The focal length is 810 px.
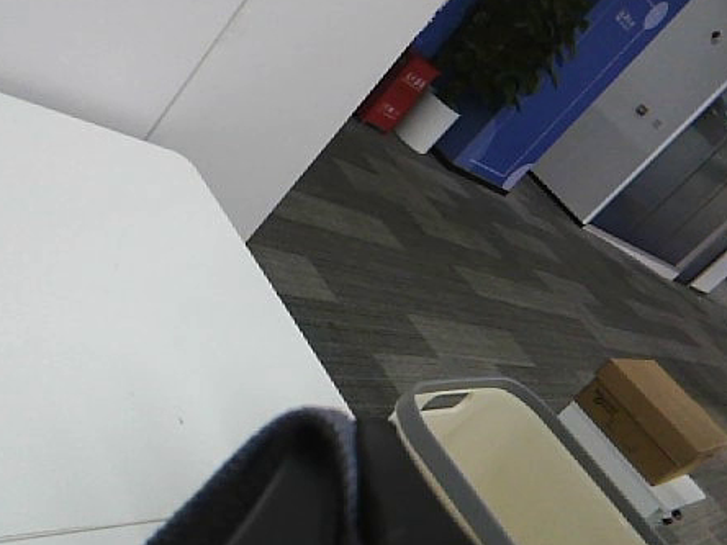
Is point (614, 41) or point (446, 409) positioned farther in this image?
point (614, 41)

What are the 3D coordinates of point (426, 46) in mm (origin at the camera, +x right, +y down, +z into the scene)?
(409, -1469, 5262)

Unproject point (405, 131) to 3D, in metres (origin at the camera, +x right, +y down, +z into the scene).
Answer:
(0.276, -0.933, 5.349)

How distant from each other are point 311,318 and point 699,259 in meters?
5.476

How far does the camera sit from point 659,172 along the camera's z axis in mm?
7017

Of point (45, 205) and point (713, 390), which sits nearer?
point (45, 205)

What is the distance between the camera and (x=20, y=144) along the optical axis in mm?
915

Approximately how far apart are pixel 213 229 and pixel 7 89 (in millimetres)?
314

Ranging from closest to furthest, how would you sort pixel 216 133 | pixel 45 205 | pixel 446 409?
pixel 446 409
pixel 45 205
pixel 216 133

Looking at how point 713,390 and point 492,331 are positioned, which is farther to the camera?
point 713,390

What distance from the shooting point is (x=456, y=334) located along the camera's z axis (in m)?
3.393

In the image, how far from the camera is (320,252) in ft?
10.266

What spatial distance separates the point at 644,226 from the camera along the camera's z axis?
7.174 m

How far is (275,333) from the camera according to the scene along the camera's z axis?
3.219ft

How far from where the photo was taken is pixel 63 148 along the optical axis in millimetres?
976

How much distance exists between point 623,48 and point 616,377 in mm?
4191

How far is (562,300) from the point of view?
193.78 inches

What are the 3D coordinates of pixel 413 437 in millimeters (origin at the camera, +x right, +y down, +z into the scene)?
(35, 116, 571)

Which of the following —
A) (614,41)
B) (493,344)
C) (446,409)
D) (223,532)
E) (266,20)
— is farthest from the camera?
(614,41)

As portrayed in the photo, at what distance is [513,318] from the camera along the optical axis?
13.351 ft

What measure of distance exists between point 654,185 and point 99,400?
22.880 ft

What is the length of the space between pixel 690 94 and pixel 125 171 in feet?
21.130

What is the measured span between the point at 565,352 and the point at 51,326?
3731 millimetres
